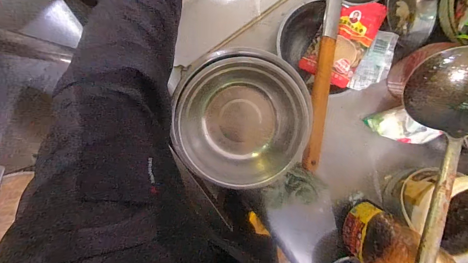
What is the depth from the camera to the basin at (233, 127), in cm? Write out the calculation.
Edges: (171, 116), (312, 116)
Real span parallel to the image plane: about 26.2 cm
Span in pixels = 312 - 171 = 141 px
Focal length: about 260 px
Distance from the camera = focal length * real span / span in pixels = 260 * 26.2 / 141 = 48.3 cm
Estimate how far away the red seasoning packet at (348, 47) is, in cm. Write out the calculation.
Edges: (375, 3), (332, 85)
Real span parallel to the image plane: about 20.6 cm
Span in pixels = sqrt((375 - 332)^2 + (85 - 3)^2) = 93 px
Distance from the camera = focal length * real span / span in pixels = 260 * 20.6 / 93 = 57.6 cm
